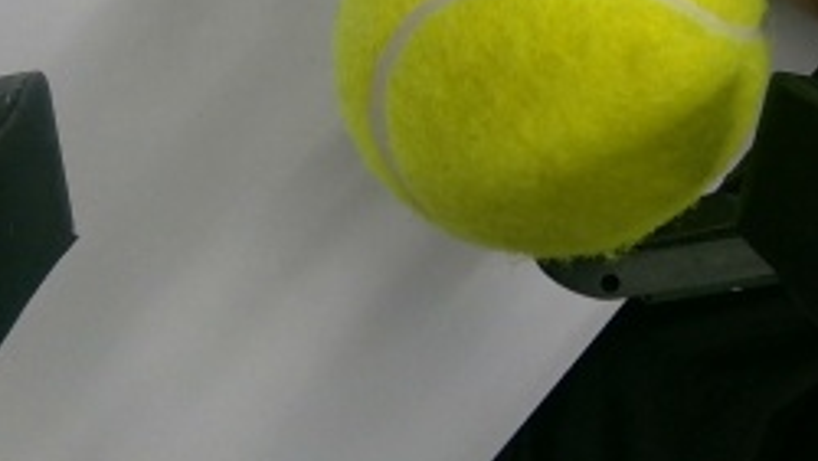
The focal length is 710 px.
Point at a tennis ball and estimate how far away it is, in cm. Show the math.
Position in the image: (554, 50)
Endpoints: (335, 45), (764, 45)
Apparent span = 764 - 335 = 429 px
Real span ≈ 5.9 cm
Depth = focal length · real span / apparent span = 710 · 5.9 / 429 = 9.8 cm
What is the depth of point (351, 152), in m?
0.191
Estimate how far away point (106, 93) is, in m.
0.173
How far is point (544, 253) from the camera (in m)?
0.110
